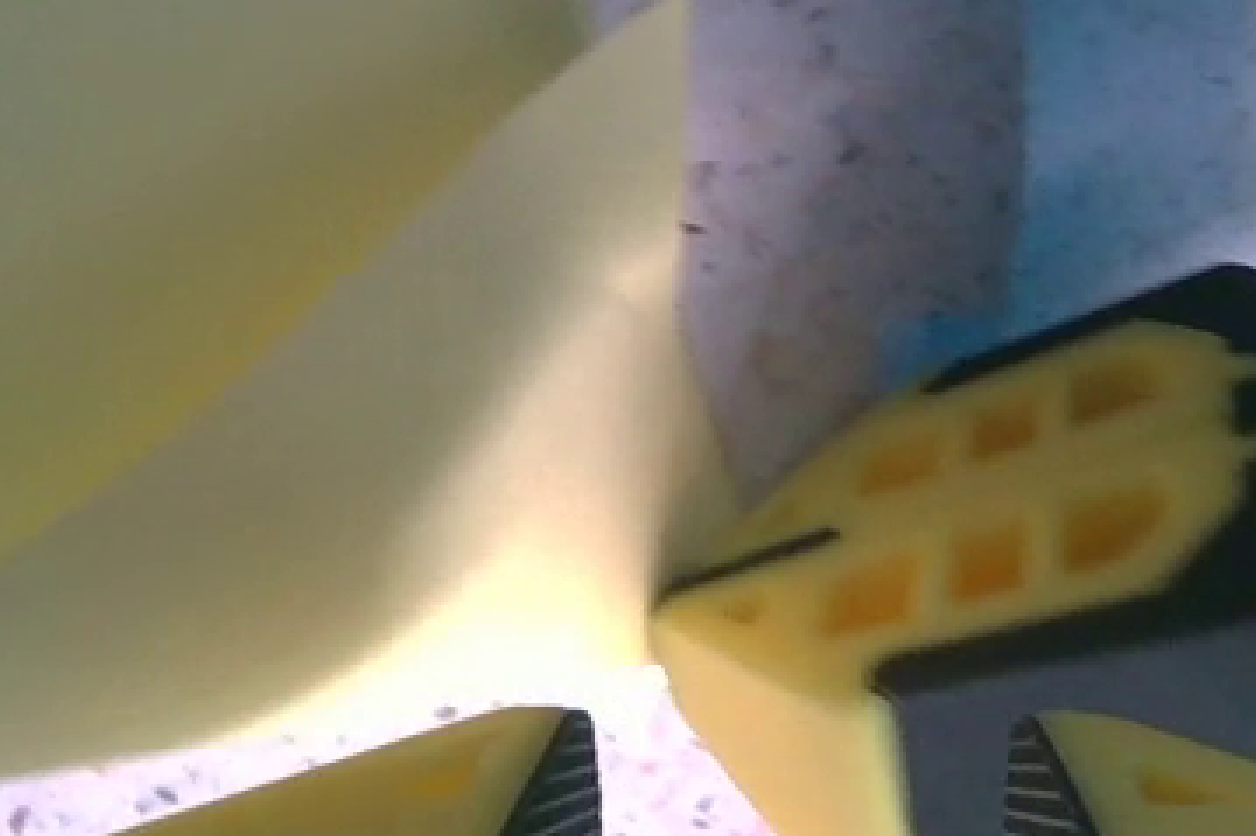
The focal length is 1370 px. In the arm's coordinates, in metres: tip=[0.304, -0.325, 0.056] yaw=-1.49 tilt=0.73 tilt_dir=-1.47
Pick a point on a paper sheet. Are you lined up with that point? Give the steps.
Paper sheet: at (439, 501)
Going straight down, the gripper lands at: (488, 497)
Offset right in the image ≈ -0.005 m
Offset up in the image ≈ 0.001 m
Image right, in the arm's axes = (cos(yaw), sin(yaw)) = (cos(-1.49), sin(-1.49)) = (0.081, -0.997)
Image up, in the arm's axes = (-sin(yaw), cos(yaw)) = (0.997, 0.081)
Move = offset right × image right + offset up × image up = -0.005 × (0.081, -0.997) + 0.001 × (0.997, 0.081) = (0.001, 0.005) m
Target = tip + move = (0.304, -0.325) + (0.001, 0.005) = (0.305, -0.320) m
Length of the move = √(0.001² + 0.005²) = 0.005 m
Lined up (within 0.02 m)? 0.005 < 0.02, so yes
